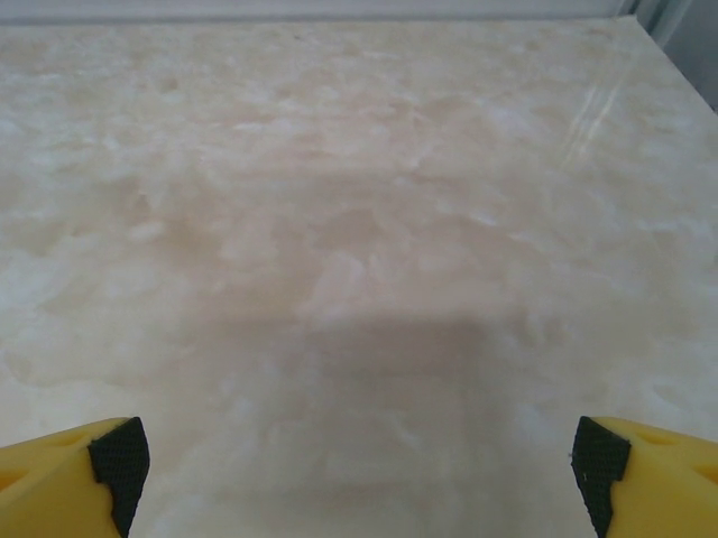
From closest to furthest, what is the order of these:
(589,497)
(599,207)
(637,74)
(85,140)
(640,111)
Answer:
1. (589,497)
2. (599,207)
3. (85,140)
4. (640,111)
5. (637,74)

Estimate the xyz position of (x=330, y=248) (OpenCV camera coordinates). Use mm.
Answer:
(-15, -13, 223)

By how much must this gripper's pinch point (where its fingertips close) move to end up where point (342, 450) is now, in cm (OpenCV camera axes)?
(-0.7, 3.2, 7.5)

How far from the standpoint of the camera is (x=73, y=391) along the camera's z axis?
0.178 meters

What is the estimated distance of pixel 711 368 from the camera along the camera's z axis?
0.625ft

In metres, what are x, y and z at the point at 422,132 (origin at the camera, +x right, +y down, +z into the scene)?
(0.040, -0.088, 0.276)

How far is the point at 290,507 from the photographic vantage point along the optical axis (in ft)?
0.513

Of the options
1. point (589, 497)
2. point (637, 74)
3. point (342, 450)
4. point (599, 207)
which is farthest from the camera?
point (637, 74)

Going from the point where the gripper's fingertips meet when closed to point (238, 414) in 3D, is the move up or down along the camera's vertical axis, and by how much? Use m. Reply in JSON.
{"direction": "down", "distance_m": 0.021}

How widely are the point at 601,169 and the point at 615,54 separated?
14.2 centimetres

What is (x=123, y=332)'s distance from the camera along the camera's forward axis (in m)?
0.194

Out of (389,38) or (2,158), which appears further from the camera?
(389,38)

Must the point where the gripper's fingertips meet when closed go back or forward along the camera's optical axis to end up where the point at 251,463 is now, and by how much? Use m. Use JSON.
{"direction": "forward", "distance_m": 0.071}

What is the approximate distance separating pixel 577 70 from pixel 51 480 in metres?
0.377

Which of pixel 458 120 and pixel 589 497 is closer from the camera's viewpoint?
pixel 589 497

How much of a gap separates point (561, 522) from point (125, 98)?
0.335 metres

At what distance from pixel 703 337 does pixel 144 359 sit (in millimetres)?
249

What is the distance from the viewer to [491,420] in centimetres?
17.5

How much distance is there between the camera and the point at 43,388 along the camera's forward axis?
17.9cm

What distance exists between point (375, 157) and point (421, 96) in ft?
0.232

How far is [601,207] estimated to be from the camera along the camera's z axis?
24.4 cm

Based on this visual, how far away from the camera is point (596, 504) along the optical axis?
0.086 m

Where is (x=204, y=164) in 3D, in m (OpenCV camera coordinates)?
(-0.090, -0.064, 0.256)

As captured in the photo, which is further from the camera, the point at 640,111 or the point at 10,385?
the point at 640,111

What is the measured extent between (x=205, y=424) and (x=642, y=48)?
40.6 cm

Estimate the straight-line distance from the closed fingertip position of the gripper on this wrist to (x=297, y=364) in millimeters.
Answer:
98

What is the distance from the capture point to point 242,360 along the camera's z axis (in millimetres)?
188
